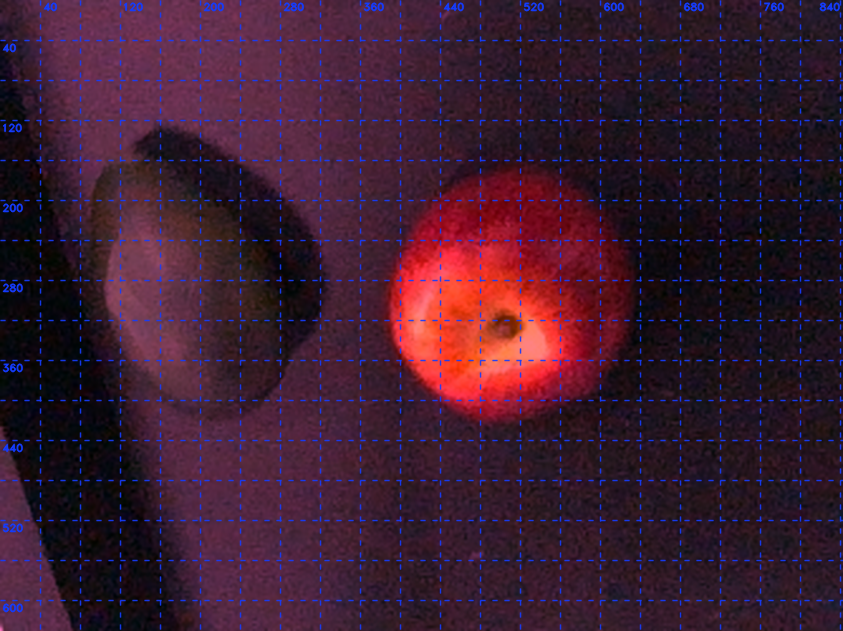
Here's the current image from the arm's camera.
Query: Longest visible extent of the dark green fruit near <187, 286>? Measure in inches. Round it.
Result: 4 in
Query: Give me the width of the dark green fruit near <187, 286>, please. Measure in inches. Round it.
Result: 2 in
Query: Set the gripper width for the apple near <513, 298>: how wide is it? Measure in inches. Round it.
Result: 3 in
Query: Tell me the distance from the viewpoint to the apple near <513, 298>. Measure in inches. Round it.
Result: 12 in
